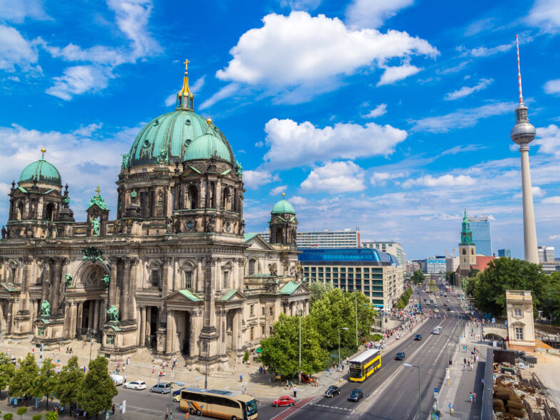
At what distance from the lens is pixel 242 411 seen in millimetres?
40211

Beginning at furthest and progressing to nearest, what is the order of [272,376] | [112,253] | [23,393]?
[112,253] → [272,376] → [23,393]

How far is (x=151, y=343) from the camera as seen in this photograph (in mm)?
67160

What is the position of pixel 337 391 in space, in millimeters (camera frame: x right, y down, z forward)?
(7225, 22867, 50785)

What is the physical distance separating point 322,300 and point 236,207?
2437cm

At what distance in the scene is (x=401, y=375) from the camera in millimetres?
60638

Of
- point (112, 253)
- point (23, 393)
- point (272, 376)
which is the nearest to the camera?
point (23, 393)

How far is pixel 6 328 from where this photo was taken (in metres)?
78.2

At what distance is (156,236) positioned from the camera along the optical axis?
66081mm

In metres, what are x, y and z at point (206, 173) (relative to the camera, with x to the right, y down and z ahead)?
(-11.39, -5.67, 62.30)

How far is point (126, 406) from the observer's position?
45.6 meters

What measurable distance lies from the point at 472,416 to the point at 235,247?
38.0 metres

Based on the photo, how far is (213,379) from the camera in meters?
55.2

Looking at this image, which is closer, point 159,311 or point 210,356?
point 210,356

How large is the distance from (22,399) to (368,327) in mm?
55255

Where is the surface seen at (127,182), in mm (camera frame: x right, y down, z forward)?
(-28848, -5154, 75528)

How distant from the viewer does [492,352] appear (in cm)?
5998

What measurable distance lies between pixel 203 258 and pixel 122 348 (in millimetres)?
19244

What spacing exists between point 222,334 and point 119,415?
60.9 ft

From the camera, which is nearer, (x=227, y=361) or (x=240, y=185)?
(x=227, y=361)

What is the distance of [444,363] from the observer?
68190 mm

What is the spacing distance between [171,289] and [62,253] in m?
26.6

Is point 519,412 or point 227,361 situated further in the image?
point 227,361
